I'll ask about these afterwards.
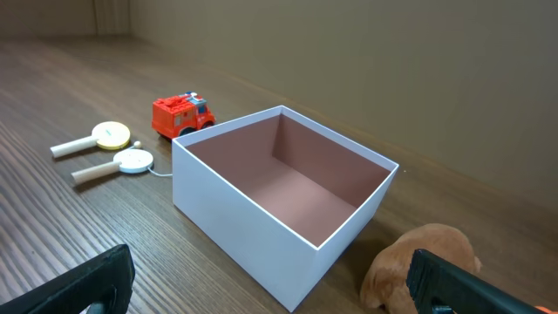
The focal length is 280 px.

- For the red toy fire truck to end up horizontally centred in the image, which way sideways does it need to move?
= right
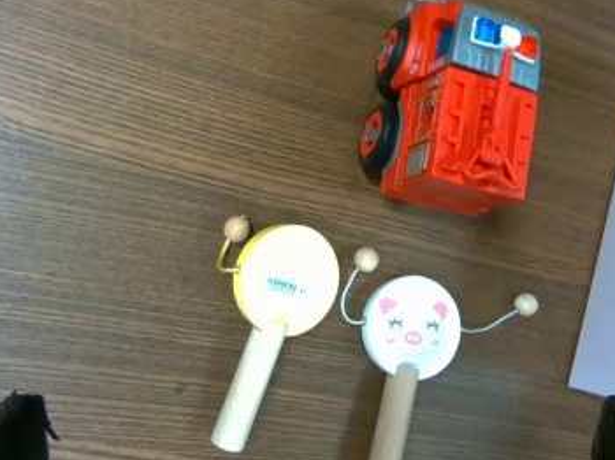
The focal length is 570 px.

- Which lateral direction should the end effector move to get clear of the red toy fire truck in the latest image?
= left
